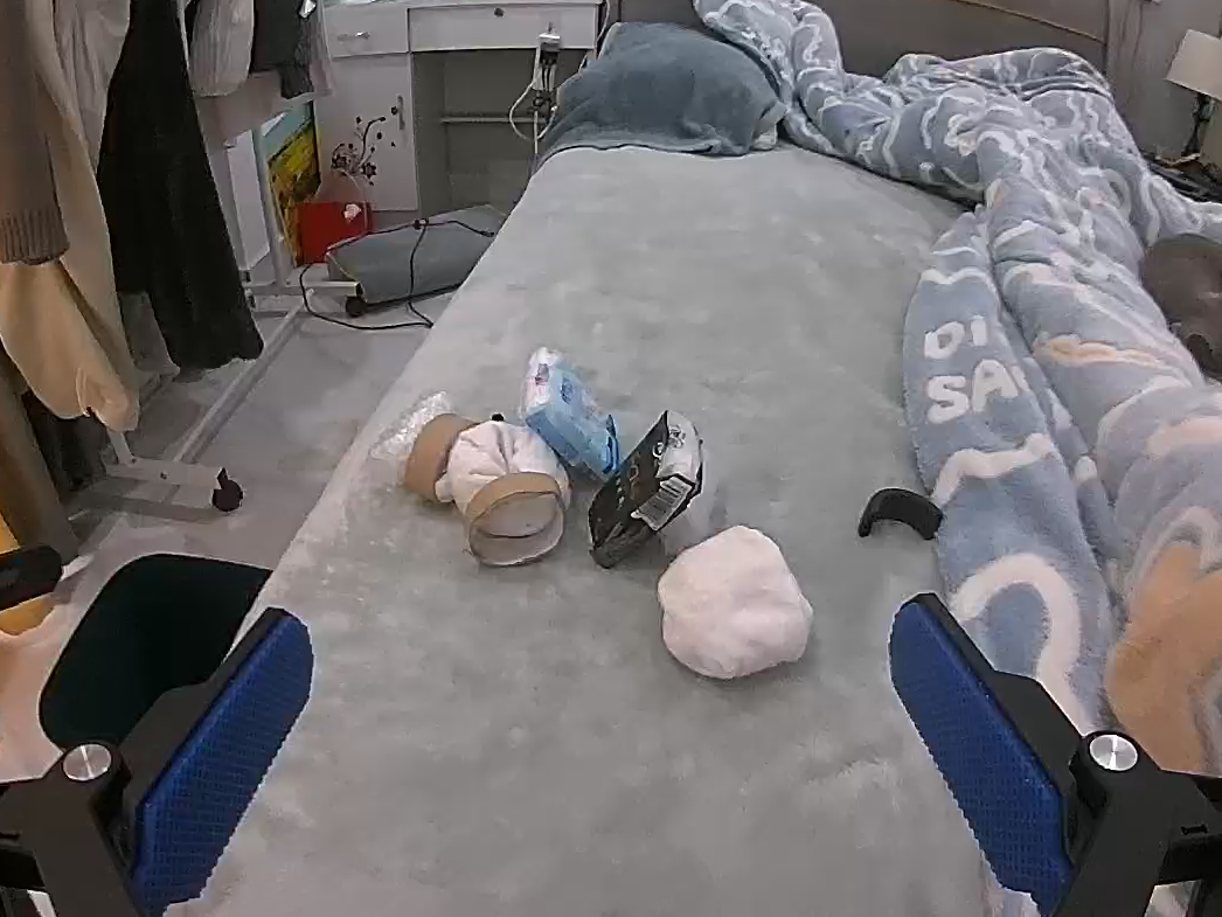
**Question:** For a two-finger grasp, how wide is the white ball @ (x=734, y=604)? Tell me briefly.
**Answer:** Something like 2.5 in.

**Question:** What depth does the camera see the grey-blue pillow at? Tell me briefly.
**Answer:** It's 46.1 in away.

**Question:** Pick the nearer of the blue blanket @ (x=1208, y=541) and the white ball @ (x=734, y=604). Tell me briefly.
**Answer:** Should be the blue blanket.

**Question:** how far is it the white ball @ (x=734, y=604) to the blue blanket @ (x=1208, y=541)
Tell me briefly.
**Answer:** Around 7.8 in, point to point.

